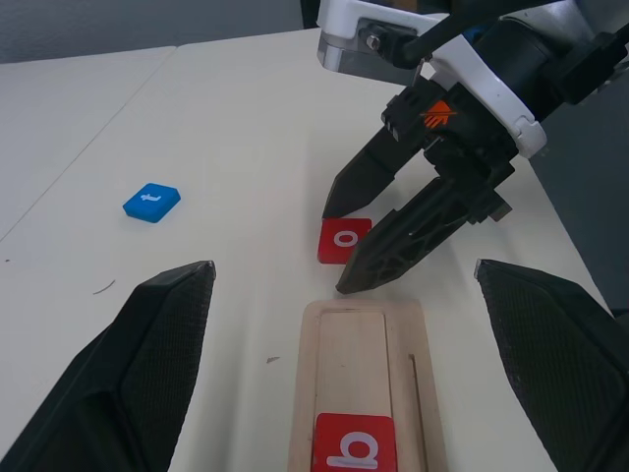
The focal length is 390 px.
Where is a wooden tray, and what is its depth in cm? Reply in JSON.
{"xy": [360, 378], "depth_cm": 19.0}
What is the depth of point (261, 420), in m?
0.183
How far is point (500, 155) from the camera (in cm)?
17.4
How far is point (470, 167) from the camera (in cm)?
17.2
